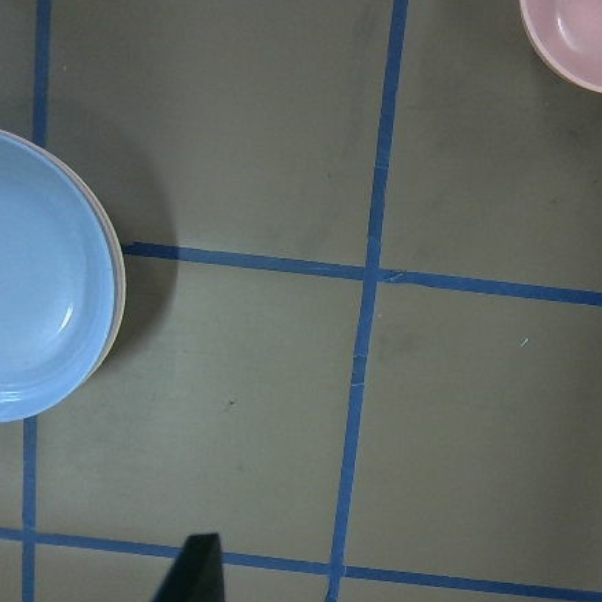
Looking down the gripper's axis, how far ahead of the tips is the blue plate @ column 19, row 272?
Roughly 12.1 in.
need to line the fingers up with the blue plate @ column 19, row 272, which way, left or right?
Left, that's it.
